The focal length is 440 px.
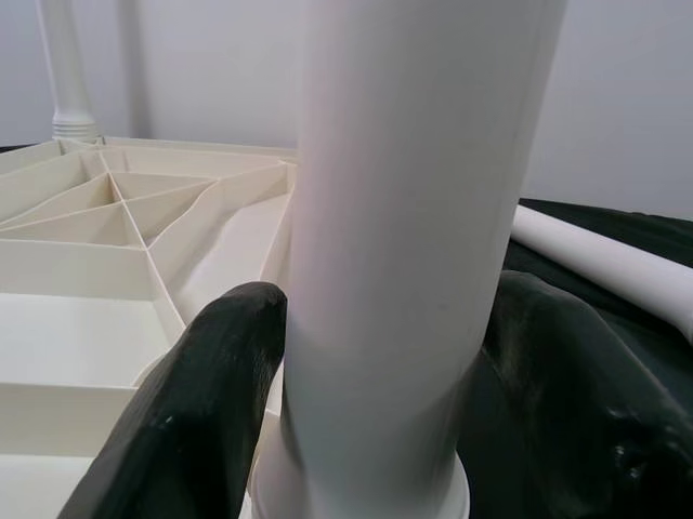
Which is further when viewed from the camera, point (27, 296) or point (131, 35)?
point (131, 35)

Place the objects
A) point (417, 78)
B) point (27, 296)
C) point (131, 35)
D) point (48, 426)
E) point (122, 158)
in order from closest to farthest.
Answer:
point (417, 78) < point (48, 426) < point (27, 296) < point (122, 158) < point (131, 35)

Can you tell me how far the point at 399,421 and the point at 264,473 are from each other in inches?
1.36

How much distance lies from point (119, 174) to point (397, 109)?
1.066 ft

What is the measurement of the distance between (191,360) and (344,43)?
0.166 ft

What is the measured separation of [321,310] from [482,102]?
4.1 centimetres

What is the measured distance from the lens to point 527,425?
0.071 metres

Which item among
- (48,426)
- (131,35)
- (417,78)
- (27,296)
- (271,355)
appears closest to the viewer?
(417,78)

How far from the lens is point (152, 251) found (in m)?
0.240

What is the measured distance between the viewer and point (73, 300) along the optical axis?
0.245m

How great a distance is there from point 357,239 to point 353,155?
0.013 meters

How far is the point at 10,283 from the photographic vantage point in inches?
9.38

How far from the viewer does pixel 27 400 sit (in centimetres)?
13.9

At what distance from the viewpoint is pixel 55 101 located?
0.402 metres

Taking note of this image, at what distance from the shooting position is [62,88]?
0.396 m

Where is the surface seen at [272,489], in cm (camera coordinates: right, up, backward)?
(-1.5, -4.8, -8.8)

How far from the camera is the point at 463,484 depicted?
93 millimetres

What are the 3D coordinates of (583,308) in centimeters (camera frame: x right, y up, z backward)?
(3.9, -0.9, -7.1)

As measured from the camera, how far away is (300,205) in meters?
0.075

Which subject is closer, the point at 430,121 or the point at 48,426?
the point at 430,121

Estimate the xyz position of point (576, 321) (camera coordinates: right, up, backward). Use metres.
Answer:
(0.036, -0.010, -0.067)

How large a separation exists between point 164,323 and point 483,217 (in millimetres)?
203

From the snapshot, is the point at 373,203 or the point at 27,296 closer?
the point at 373,203
